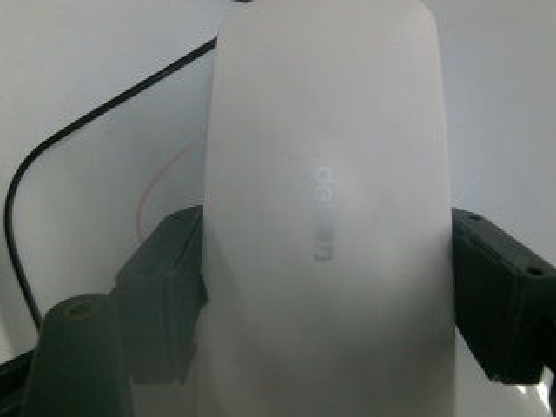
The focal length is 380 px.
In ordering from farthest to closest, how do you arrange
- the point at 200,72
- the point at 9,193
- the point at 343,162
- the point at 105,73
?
the point at 105,73 > the point at 9,193 > the point at 200,72 > the point at 343,162

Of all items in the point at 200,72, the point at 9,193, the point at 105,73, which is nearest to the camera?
the point at 200,72

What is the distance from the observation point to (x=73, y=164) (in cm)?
12.8

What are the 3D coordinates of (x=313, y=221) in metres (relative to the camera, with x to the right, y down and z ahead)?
(0.008, 0.003, 0.088)

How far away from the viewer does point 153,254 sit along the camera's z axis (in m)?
0.08

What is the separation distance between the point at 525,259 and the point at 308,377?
0.05 m

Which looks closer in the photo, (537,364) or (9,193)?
(537,364)

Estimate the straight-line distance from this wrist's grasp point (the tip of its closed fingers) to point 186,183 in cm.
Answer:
4.5

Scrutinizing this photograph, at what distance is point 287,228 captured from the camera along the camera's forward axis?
0.09 meters

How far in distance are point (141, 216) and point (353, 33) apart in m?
0.08

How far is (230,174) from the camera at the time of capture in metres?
0.09

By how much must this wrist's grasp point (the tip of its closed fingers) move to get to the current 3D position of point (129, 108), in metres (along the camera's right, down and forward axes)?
(-0.062, -0.042, 0.016)

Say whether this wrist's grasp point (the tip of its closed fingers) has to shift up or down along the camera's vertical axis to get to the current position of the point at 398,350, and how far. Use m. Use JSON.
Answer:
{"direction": "down", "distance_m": 0.023}

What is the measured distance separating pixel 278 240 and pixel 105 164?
0.239 feet

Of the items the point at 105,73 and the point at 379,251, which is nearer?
the point at 379,251

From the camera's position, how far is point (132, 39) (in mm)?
256

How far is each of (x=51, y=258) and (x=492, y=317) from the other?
0.13 metres

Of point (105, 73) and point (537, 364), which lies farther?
point (105, 73)

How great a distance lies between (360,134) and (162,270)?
0.06 m

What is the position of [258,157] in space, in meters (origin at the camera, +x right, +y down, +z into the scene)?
(-0.005, -0.012, 0.092)

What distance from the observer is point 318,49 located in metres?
0.10

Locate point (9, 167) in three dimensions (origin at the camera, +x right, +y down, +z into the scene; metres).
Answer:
(-0.121, -0.018, 0.172)

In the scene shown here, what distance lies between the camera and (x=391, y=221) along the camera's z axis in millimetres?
87

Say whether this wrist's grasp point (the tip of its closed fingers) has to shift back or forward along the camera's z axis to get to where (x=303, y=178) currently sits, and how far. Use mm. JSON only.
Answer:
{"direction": "back", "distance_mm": 22}

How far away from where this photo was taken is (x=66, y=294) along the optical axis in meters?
0.12

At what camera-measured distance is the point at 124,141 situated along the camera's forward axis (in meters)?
0.13

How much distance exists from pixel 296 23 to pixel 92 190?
8.3 centimetres
